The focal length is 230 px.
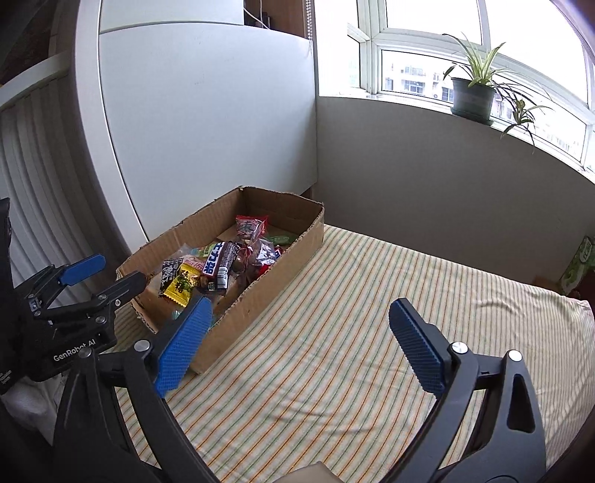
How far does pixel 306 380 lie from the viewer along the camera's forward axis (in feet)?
0.60

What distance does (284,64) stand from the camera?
478mm

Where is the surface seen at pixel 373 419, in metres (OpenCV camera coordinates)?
(0.066, 0.163, 0.145)

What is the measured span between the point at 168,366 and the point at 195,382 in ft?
0.53

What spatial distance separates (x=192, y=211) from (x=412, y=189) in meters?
0.62

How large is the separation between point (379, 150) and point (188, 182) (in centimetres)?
55.1

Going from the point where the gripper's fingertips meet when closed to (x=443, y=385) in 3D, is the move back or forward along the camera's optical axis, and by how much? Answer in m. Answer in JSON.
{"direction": "back", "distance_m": 0.076}

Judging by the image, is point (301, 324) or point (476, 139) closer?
point (301, 324)

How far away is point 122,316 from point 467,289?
1.562 ft

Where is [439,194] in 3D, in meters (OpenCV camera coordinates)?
(0.439, -0.125, 0.609)

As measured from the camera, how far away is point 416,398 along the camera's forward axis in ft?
0.50

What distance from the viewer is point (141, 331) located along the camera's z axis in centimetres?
21.7

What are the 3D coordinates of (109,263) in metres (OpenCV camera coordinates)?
(-0.401, 0.062, 0.359)

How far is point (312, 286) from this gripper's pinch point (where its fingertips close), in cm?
15.3

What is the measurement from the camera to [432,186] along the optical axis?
2.008ft

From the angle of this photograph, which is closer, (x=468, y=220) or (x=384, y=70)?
(x=468, y=220)

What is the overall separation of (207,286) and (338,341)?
0.480 feet

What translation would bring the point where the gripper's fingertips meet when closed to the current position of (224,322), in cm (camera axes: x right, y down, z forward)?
(-6.5, 3.9, 5.1)

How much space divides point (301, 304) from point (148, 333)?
0.19 meters

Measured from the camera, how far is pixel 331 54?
62.2 centimetres

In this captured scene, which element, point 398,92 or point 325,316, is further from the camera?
point 398,92

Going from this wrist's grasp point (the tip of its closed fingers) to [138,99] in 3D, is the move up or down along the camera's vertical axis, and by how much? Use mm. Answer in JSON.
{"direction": "up", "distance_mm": 236}

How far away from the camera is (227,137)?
422 millimetres

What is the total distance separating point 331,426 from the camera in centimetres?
14.3

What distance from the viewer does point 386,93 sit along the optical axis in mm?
1129

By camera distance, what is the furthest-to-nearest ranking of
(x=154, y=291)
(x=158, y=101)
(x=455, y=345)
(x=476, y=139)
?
(x=476, y=139)
(x=158, y=101)
(x=154, y=291)
(x=455, y=345)

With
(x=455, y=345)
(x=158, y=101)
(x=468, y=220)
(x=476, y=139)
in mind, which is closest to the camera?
(x=455, y=345)
